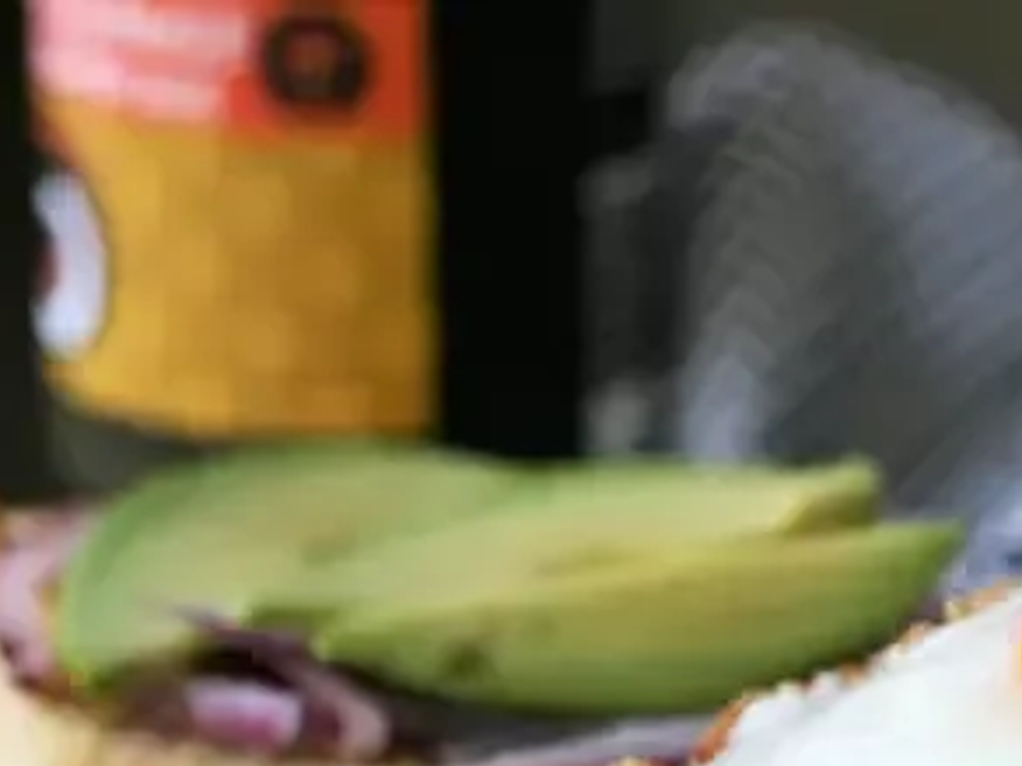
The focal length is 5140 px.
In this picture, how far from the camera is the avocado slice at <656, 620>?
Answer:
481 millimeters
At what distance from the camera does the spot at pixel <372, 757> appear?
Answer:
477 millimeters
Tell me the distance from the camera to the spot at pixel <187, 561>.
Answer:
492 millimeters
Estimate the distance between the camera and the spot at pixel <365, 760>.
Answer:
477 millimeters
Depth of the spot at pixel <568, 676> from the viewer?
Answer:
478 millimeters
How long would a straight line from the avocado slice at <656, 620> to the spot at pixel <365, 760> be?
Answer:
30 millimeters
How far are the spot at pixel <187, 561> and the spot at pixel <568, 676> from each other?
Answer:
42 millimeters
